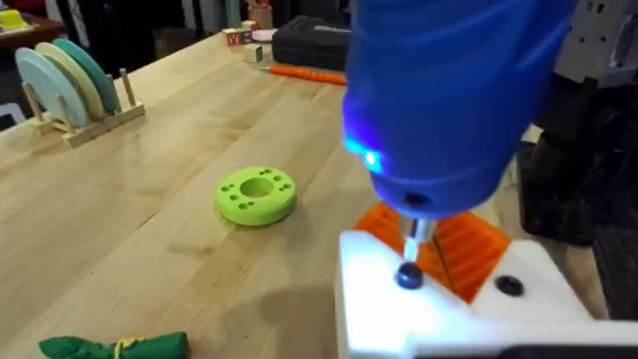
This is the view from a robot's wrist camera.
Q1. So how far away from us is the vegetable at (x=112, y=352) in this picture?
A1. The camera is 27.9 centimeters from the vegetable at (x=112, y=352).

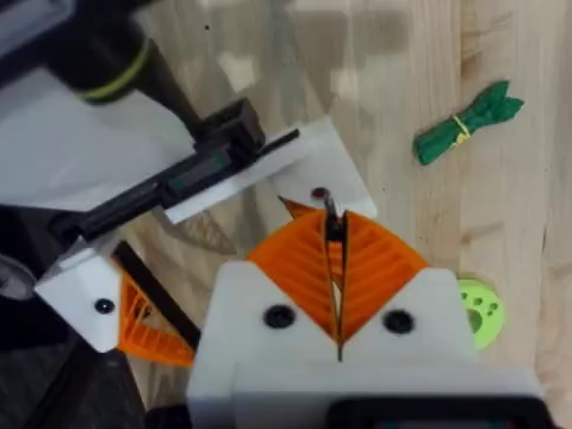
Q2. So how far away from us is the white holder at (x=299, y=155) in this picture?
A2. The camera is 19.7 centimeters from the white holder at (x=299, y=155).

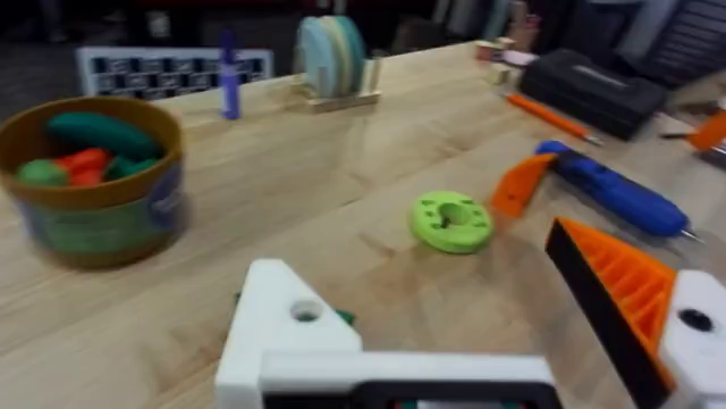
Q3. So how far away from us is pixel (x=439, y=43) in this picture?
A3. The camera is 236.0 centimeters from pixel (x=439, y=43).

